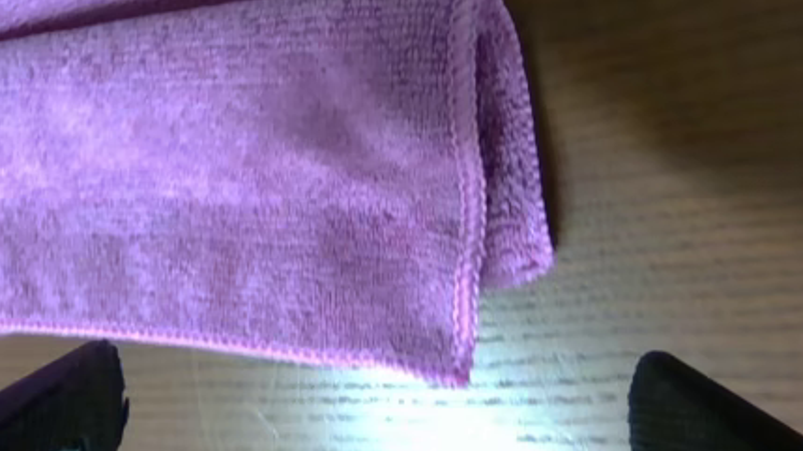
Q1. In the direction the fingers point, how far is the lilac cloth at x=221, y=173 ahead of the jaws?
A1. around 6.1 centimeters

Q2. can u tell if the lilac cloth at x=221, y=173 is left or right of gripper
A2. left

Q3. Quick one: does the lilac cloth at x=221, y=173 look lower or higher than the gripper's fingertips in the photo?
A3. higher

